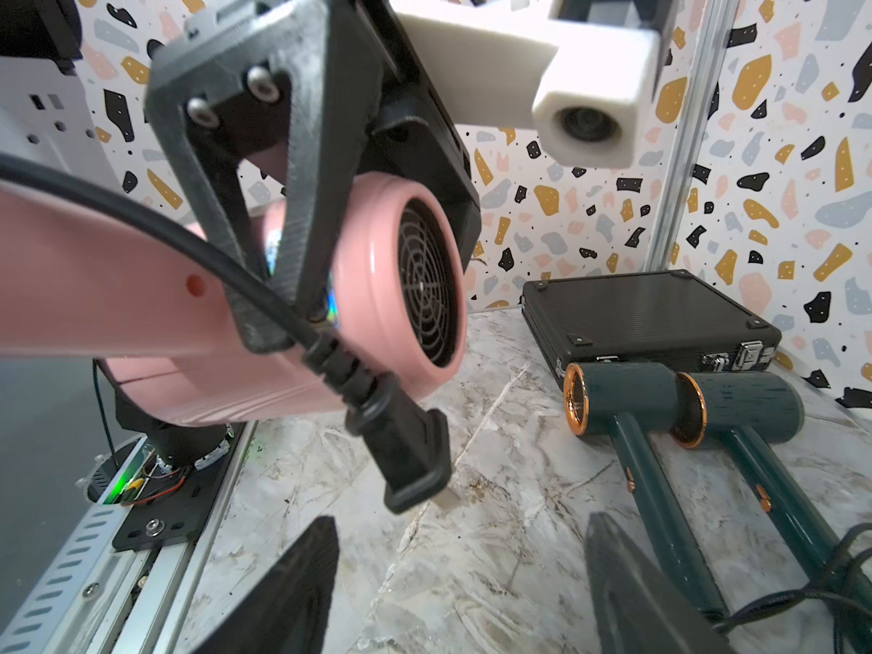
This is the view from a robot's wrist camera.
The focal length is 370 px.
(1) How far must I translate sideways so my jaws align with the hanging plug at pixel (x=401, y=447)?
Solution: left by 0.6 in
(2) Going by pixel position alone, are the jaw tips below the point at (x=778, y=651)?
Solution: no
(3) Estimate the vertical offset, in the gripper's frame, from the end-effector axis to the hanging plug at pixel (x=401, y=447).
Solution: up by 0.9 in
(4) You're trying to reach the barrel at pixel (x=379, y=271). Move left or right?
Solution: left
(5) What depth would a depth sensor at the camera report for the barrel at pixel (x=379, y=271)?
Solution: approximately 3.6 in
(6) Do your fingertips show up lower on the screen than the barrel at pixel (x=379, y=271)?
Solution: yes
